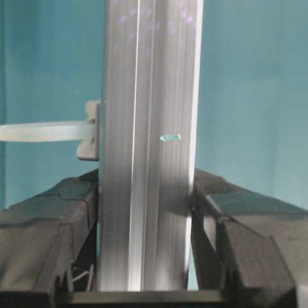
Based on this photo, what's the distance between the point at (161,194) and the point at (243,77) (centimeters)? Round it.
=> approx. 39 centimetres
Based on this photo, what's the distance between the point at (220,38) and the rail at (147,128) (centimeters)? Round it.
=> approx. 39 centimetres
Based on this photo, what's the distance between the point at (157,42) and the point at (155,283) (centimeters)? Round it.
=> approx. 7 centimetres
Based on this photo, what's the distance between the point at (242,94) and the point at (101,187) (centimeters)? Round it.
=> approx. 39 centimetres
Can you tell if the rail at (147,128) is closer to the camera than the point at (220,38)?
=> yep
